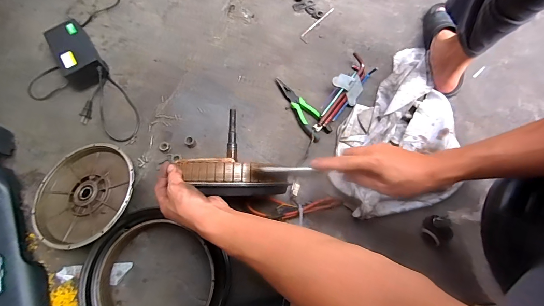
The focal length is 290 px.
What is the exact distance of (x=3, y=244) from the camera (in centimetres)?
55.7

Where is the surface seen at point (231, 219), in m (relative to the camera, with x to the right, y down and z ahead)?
(-0.053, 0.088, 0.381)

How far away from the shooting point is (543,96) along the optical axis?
2.347 ft

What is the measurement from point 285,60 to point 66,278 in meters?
0.70

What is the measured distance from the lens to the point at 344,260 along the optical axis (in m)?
0.29

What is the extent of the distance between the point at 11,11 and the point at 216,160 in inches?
32.34

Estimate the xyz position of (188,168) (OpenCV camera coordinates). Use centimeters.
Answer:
(-13.2, 2.5, 45.2)

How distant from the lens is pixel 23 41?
75.0cm

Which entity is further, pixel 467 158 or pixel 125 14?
pixel 125 14

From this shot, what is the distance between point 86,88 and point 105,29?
0.593 feet

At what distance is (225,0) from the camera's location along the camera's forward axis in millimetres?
811

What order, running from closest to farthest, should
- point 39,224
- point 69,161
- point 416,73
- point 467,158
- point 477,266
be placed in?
point 467,158
point 477,266
point 39,224
point 69,161
point 416,73

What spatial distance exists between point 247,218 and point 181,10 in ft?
2.21

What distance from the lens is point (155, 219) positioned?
22.57 inches

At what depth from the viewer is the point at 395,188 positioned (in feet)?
1.34

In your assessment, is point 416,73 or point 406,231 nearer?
point 406,231

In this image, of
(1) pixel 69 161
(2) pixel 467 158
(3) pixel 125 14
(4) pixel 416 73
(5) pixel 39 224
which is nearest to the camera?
(2) pixel 467 158

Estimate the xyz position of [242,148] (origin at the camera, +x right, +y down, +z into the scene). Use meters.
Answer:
(-0.069, -0.012, 0.676)

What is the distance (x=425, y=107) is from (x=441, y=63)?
103 millimetres

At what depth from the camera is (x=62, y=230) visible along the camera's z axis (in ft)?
1.87

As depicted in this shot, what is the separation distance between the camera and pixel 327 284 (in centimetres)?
27.7

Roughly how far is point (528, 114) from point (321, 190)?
550mm

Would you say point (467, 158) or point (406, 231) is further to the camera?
point (406, 231)
